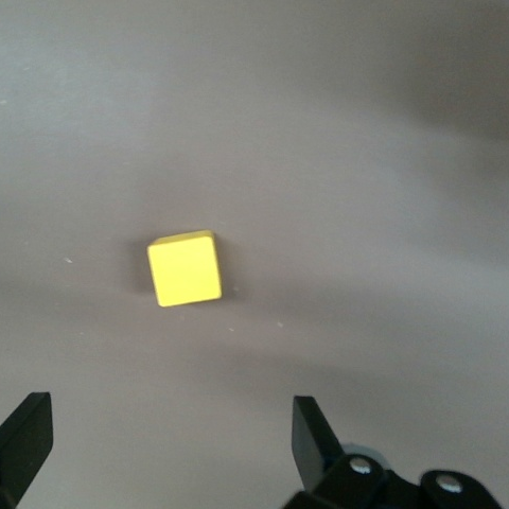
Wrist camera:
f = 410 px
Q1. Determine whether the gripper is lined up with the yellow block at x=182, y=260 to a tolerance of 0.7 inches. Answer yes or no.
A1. no

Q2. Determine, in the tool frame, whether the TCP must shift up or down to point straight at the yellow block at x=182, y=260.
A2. up

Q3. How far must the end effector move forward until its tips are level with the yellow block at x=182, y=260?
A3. about 0.152 metres

